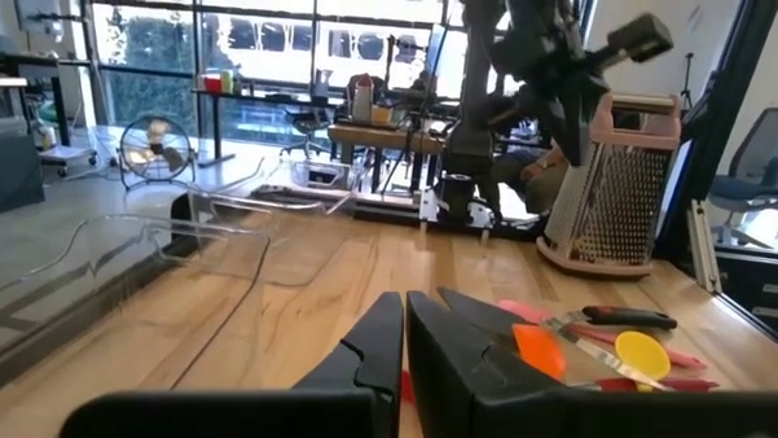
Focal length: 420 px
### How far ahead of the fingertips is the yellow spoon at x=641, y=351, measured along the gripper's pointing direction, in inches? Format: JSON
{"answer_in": 9.0}

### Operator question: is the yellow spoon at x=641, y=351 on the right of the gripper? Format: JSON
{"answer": true}

